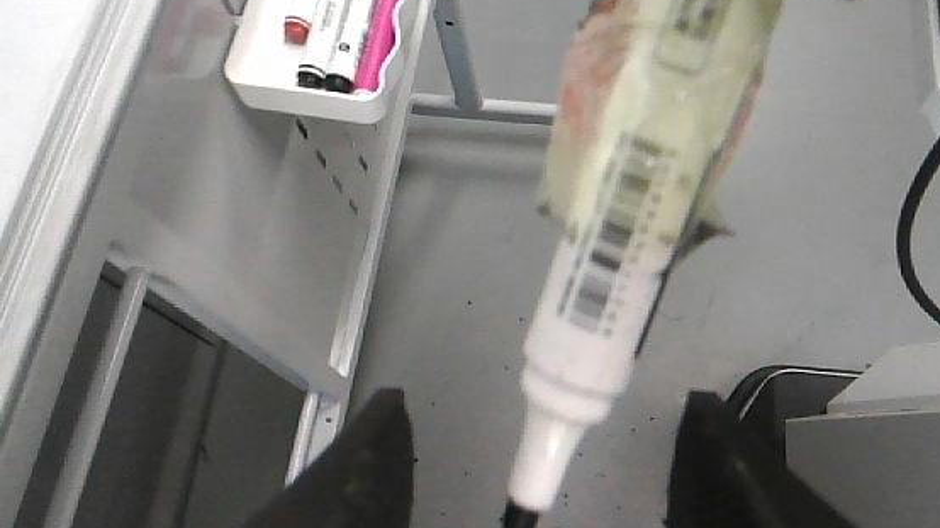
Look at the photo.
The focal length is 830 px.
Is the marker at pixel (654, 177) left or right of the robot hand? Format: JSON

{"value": "right"}

